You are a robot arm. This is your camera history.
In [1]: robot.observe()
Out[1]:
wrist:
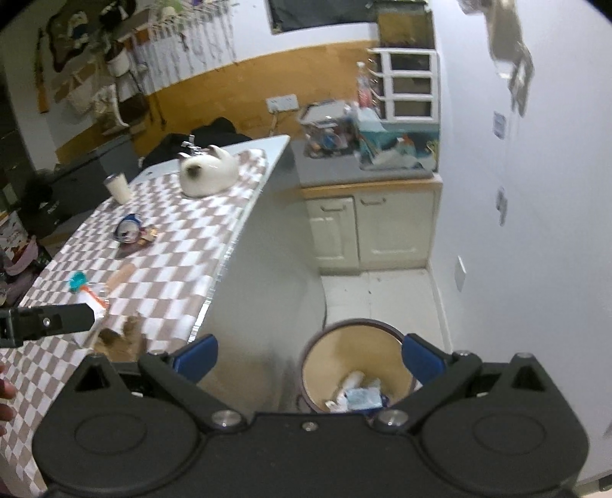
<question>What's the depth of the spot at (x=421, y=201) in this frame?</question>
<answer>111.9 centimeters</answer>
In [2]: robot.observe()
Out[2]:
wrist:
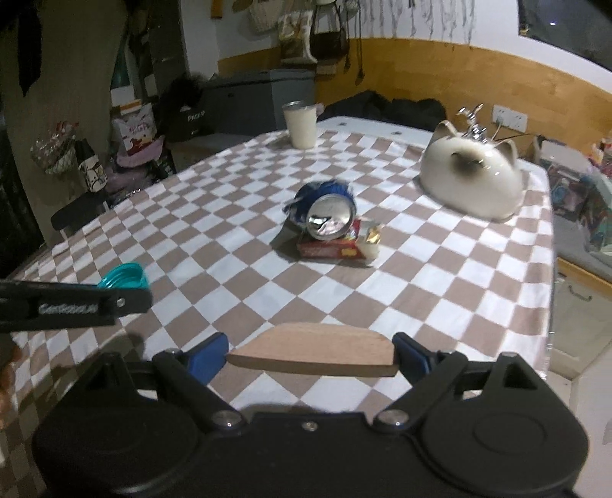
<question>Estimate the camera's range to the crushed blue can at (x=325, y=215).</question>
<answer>29.5 centimeters</answer>
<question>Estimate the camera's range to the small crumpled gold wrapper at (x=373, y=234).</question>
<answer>32.4 centimeters</answer>
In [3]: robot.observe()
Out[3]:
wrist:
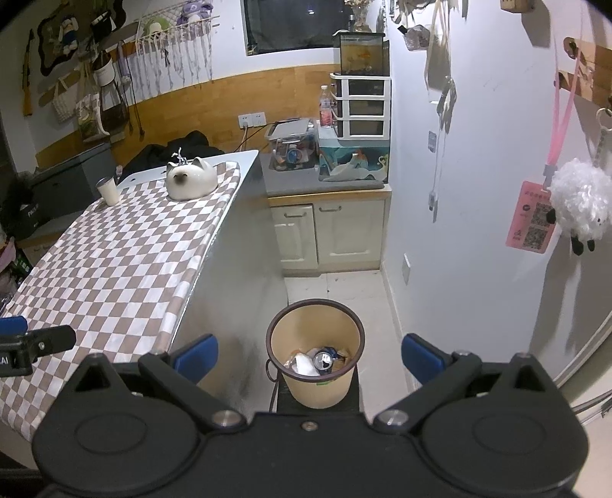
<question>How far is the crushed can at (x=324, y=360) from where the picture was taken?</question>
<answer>80.3 centimeters</answer>
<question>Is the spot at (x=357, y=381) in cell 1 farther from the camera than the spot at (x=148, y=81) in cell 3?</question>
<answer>no</answer>
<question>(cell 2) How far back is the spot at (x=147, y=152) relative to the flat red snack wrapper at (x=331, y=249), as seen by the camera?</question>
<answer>145.5 centimeters</answer>
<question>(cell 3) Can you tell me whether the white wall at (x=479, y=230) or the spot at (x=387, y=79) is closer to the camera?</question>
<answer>the white wall at (x=479, y=230)</answer>
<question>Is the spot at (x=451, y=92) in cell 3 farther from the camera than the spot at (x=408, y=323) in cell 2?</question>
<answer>yes</answer>
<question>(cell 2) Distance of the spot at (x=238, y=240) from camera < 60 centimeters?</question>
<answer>yes</answer>
